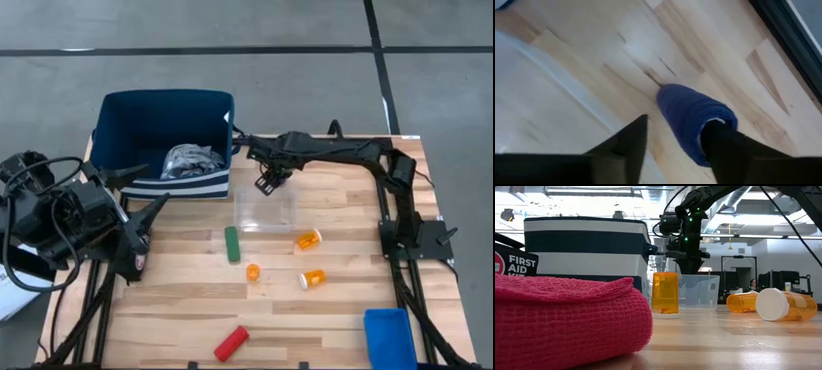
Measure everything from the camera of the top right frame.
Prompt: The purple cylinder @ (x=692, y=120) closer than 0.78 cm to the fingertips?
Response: No

